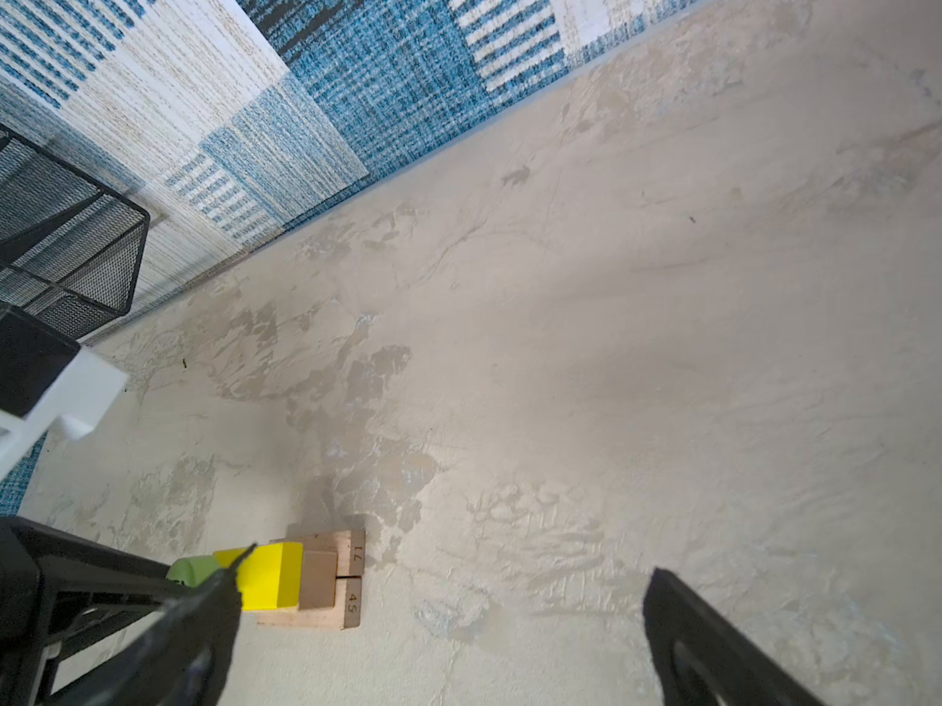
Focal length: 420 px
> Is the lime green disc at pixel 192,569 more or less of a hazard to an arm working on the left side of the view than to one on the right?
More.
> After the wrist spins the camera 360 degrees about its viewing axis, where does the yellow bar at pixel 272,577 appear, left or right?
Left.
